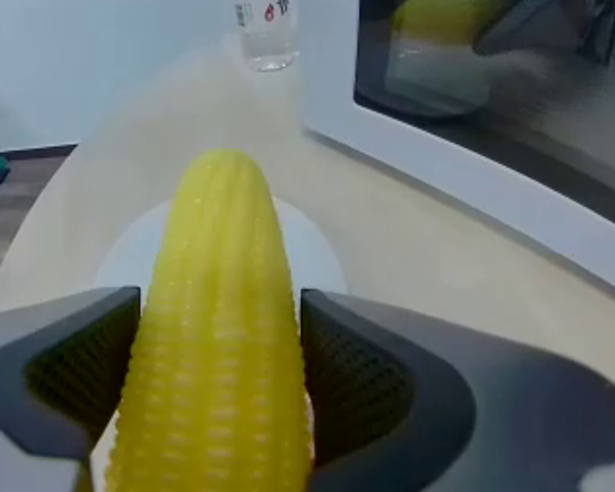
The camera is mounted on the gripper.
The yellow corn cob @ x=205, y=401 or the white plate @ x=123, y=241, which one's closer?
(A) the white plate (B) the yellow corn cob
(B) the yellow corn cob
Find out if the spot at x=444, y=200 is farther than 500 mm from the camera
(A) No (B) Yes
(A) No
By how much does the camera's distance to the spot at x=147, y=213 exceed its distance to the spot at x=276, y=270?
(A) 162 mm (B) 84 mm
(B) 84 mm
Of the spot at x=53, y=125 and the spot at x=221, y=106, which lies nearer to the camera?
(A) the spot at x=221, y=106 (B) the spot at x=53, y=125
(A) the spot at x=221, y=106
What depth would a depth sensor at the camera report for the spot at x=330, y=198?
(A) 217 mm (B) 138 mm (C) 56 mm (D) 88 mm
(A) 217 mm
